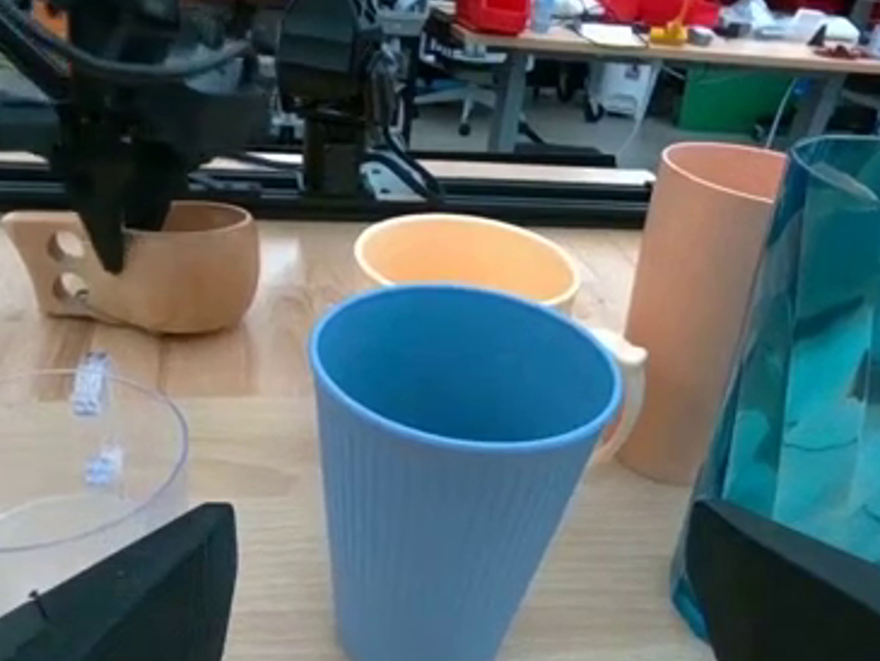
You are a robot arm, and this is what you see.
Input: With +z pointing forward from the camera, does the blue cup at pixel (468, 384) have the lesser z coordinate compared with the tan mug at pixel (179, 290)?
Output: yes
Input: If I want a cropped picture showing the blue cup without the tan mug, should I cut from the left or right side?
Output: left
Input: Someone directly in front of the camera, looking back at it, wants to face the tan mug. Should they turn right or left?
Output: right
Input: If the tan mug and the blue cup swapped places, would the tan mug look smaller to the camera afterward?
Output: no
